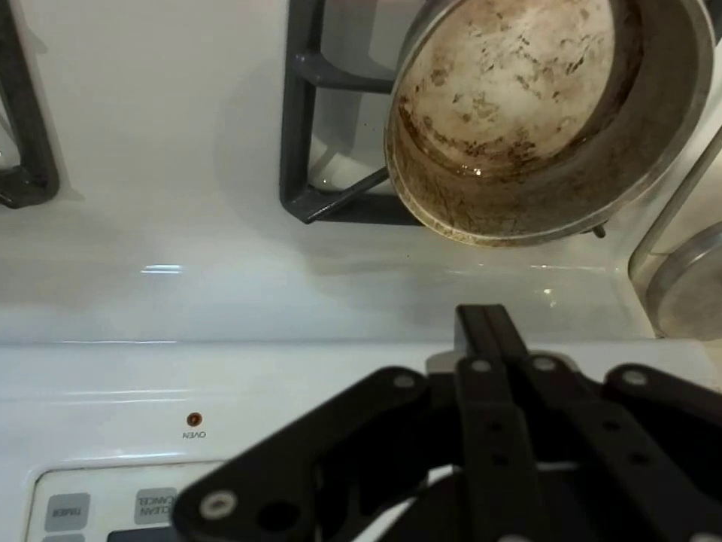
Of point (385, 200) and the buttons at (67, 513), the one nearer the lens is the buttons at (67, 513).
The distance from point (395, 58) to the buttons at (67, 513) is 29.9 centimetres.
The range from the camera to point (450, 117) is 32.4 centimetres.
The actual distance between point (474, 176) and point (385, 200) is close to 7.7 centimetres.
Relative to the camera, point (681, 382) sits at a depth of 11.7 centimetres.
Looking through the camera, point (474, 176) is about 35.5 centimetres away.
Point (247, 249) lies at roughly 41.4 centimetres from the camera.
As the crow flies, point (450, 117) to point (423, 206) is 5.8 centimetres.
